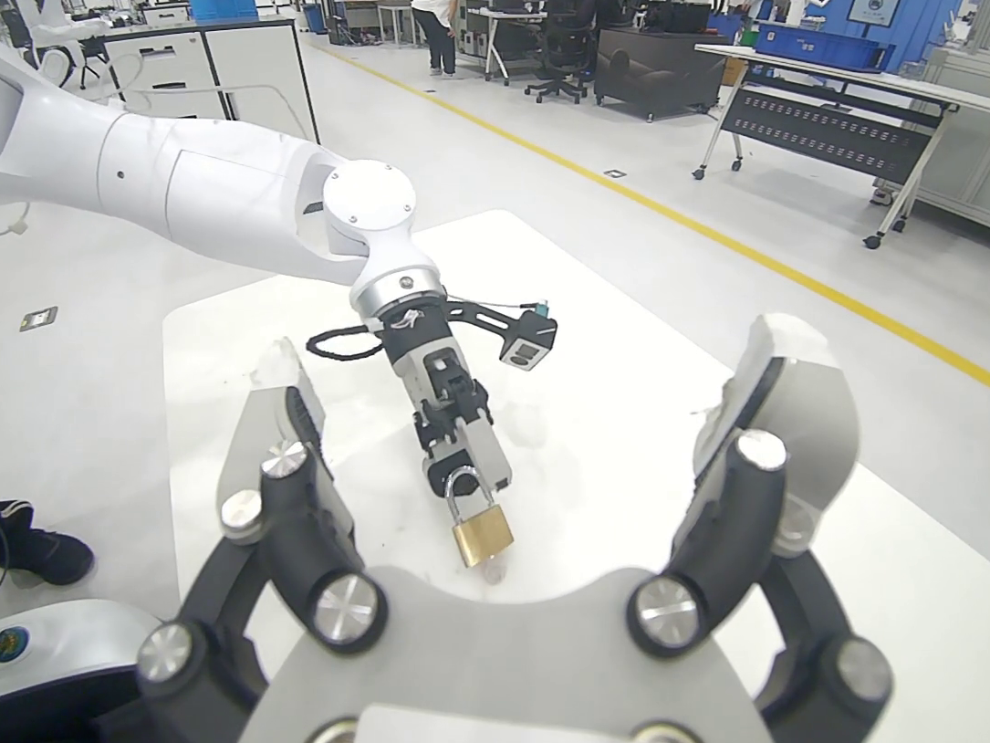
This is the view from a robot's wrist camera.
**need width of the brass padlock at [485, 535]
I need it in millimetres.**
35 millimetres

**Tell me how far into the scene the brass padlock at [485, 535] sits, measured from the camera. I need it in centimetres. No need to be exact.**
32 centimetres

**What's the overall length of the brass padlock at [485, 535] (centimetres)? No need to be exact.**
7 centimetres

